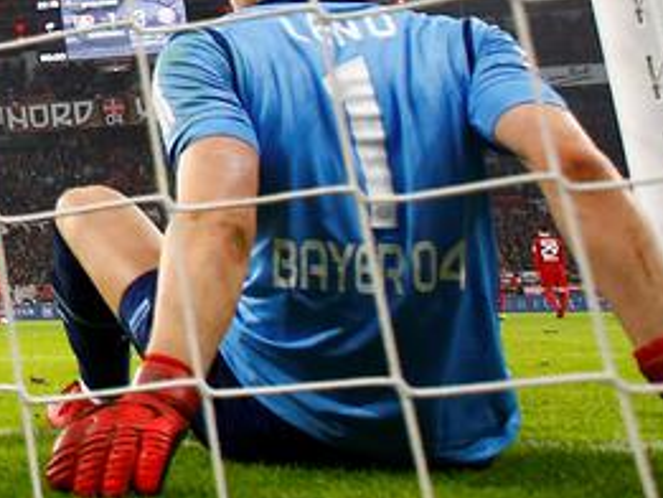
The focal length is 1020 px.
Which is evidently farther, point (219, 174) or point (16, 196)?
point (16, 196)

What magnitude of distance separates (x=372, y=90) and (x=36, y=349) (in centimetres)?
719

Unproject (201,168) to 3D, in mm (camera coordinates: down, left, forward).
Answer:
(-144, 235, 1810)

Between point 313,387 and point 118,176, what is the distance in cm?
2264

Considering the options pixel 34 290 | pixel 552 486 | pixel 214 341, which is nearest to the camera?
pixel 214 341

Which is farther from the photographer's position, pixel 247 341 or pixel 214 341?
pixel 247 341

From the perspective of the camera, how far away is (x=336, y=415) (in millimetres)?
2159

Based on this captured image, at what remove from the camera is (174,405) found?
188 centimetres

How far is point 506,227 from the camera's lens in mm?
19883

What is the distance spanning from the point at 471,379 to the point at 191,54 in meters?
0.85

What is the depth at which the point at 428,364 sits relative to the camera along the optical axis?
209 centimetres

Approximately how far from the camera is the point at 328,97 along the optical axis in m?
2.06

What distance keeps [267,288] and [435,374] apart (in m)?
0.37

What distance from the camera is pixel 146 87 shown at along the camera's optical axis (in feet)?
5.04

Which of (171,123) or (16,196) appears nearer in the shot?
(171,123)

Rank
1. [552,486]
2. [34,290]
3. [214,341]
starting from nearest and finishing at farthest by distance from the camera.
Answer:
[214,341], [552,486], [34,290]

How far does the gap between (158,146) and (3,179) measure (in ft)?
79.0

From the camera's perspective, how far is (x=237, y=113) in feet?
6.23

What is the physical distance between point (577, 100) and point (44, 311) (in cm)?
1237

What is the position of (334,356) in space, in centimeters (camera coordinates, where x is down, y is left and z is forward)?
(21, 0, 206)

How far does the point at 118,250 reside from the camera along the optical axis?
2220 mm

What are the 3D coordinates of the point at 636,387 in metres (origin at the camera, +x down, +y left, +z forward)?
(0.16, -0.35, 1.27)

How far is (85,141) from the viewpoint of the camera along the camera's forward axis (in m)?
24.1
